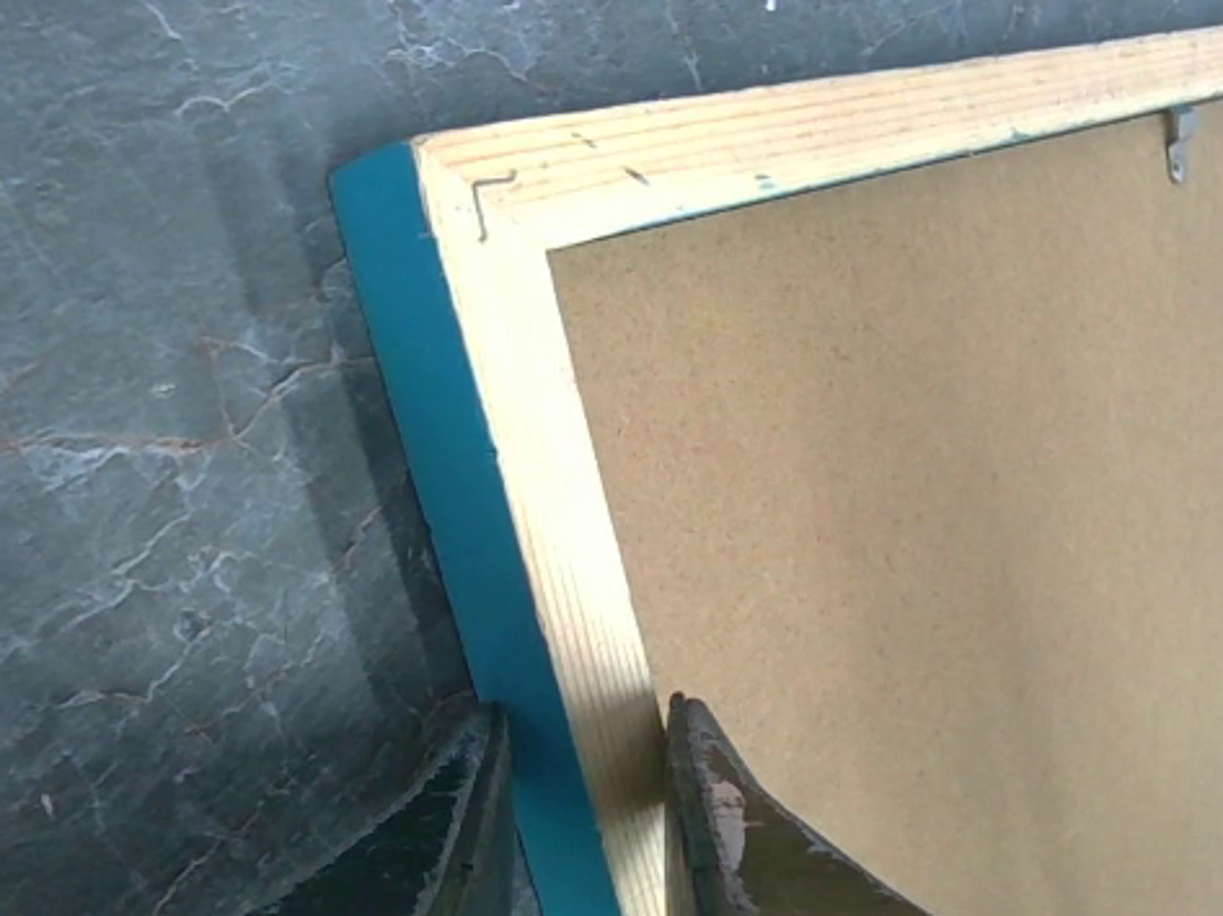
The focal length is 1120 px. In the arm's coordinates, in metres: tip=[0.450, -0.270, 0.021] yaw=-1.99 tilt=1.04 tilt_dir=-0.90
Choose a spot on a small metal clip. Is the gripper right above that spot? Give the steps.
Small metal clip: pixel (1182, 120)
Where the gripper would land: (546, 721)
Error right in the image ≈ 0.166 m
Error up in the image ≈ 0.122 m
Image right, in the arm's axes = (cos(yaw), sin(yaw)) = (cos(-1.99), sin(-1.99)) = (-0.407, -0.913)
Image up, in the arm's axes = (-sin(yaw), cos(yaw)) = (0.913, -0.407)
Move = error right · image right + error up · image up = 0.166 · (-0.407, -0.913) + 0.122 · (0.913, -0.407) = (0.044, -0.201) m
Target = tip + move = (0.450, -0.270) + (0.044, -0.201) = (0.494, -0.471) m
Distance to move = √(0.044² + (-0.201)²) = 0.206 m
Lined up (within 0.02 m)? 0.206 ≥ 0.02, so no
